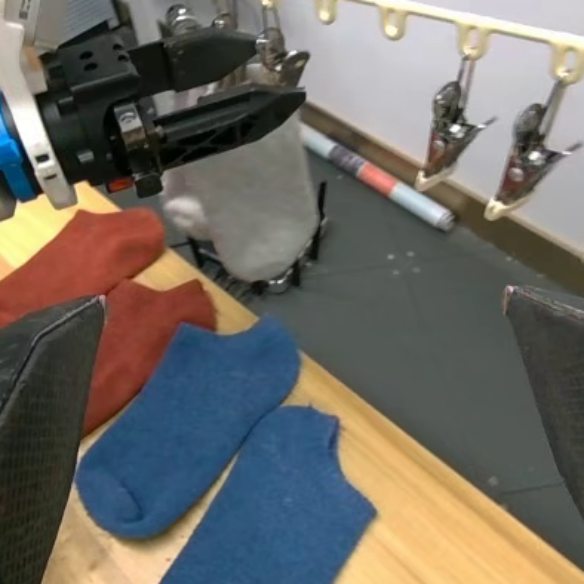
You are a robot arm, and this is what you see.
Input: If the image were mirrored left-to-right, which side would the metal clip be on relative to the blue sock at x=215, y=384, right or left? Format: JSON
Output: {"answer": "left"}
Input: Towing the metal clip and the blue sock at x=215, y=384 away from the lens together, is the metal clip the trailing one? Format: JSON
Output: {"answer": "yes"}
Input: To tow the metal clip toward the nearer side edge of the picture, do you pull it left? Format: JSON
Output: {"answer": "no"}
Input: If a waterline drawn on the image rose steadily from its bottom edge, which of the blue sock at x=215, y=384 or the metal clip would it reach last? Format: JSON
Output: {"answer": "the metal clip"}
